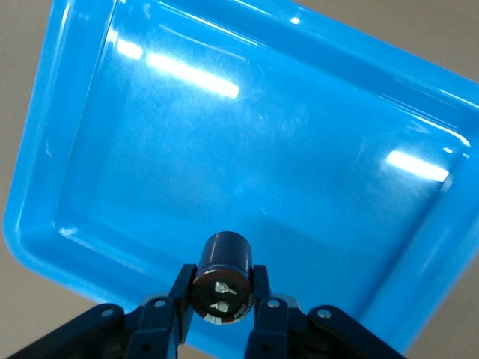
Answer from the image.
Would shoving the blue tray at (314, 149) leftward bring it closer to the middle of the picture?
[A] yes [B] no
[A]

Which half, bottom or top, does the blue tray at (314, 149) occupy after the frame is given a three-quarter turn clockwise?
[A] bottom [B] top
[B]

